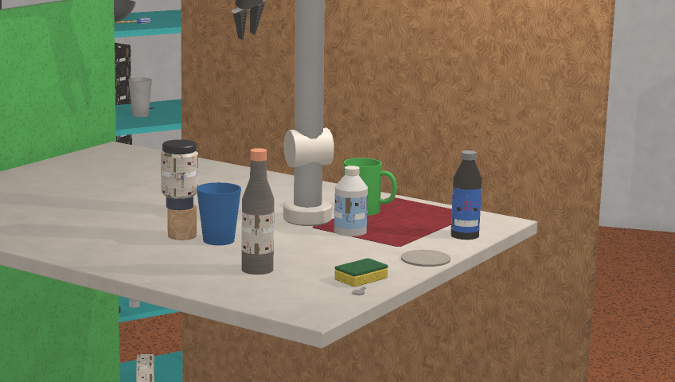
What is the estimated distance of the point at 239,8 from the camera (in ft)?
10.825

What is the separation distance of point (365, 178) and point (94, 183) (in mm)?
655

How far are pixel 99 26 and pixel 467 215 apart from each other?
117.0 centimetres

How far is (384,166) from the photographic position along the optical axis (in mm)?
3636

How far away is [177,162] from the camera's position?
9.338ft

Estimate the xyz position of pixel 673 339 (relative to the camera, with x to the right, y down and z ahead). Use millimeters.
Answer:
(1178, 521, 5100)

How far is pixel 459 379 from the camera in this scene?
3.645 metres

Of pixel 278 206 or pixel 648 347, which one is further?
pixel 648 347

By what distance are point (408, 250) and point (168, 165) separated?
0.502 metres

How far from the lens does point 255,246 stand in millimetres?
2686

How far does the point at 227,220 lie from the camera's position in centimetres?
285.5

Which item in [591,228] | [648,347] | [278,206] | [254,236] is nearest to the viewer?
[254,236]

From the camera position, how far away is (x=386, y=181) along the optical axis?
11.946 ft

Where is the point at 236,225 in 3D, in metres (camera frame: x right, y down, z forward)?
(-0.208, 0.072, 3.006)

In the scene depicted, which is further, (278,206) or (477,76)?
(477,76)

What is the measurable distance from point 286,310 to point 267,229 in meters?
0.221

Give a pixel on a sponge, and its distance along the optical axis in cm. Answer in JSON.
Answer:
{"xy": [360, 272], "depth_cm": 264.7}

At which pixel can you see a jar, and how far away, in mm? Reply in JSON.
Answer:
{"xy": [179, 169], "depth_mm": 2850}

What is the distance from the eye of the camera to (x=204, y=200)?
2843 millimetres
